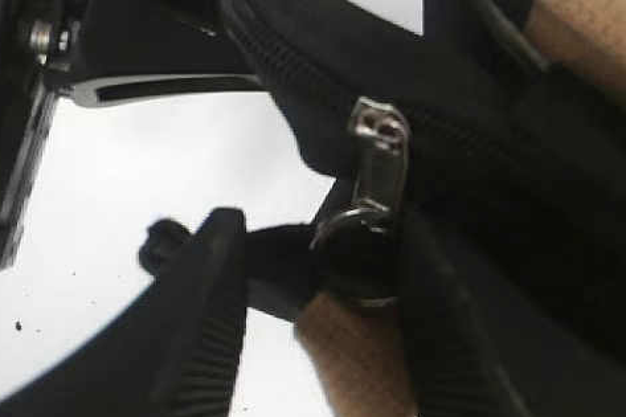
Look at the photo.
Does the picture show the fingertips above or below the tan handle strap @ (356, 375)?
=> above
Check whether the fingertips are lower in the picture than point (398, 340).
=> no
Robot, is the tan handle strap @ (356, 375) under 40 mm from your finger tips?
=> yes
